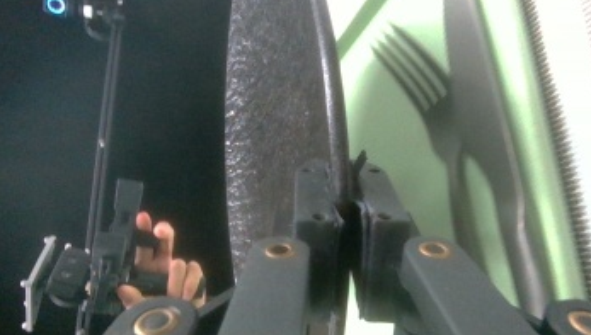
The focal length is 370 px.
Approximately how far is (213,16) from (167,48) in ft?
0.734

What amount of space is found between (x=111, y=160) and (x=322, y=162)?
146.5cm

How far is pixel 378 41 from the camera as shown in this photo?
21.2 cm

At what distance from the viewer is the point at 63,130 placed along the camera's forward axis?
1390 mm

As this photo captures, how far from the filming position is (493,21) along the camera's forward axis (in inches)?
5.07

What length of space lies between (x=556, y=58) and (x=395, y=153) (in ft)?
0.292

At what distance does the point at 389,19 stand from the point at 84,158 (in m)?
1.468

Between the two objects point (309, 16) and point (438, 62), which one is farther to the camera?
point (438, 62)

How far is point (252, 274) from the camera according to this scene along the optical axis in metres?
0.063

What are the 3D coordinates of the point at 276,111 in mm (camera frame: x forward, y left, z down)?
(180, 9, -27)

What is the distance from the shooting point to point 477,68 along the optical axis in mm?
136

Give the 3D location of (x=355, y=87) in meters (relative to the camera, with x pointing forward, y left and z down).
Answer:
(0.240, -0.039, -0.052)

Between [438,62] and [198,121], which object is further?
[198,121]

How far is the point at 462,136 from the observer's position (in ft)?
0.470

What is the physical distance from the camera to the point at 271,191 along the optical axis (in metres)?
0.194

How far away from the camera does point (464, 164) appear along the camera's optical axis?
143 mm

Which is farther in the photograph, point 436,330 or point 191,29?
point 191,29

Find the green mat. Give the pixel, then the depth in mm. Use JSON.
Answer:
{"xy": [370, 131], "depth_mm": 219}
